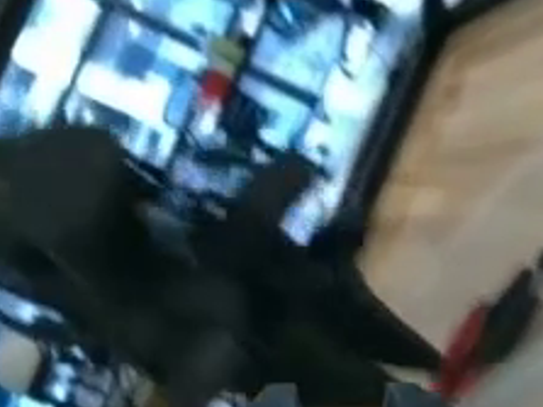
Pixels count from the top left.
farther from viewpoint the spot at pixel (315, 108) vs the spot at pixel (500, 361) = The spot at pixel (315, 108)
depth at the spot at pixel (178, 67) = 4.00 m
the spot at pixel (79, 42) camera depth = 4.00 m
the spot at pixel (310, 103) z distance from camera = 3.99 m
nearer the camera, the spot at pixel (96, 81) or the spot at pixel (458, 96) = The spot at pixel (458, 96)
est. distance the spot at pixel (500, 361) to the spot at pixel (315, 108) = 3.63 m
